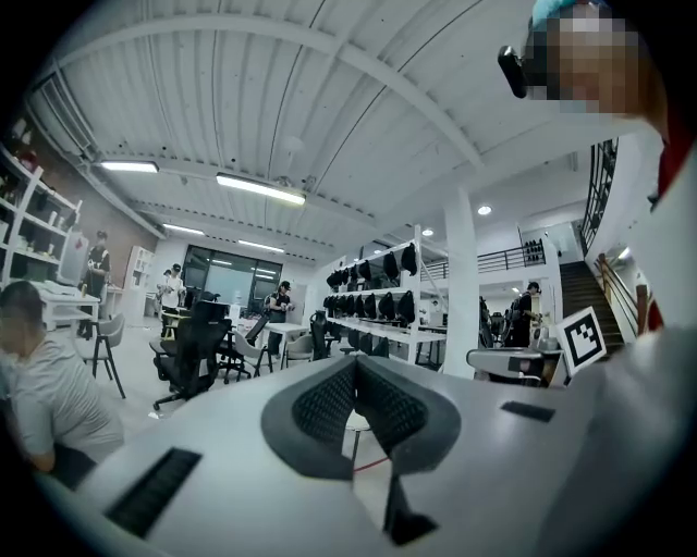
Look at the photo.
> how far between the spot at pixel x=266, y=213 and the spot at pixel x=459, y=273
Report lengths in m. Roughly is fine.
~3.5 metres.
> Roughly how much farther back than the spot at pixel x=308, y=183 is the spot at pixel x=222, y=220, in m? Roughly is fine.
~1.1 metres.
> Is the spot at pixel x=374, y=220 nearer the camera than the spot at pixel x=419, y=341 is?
No.
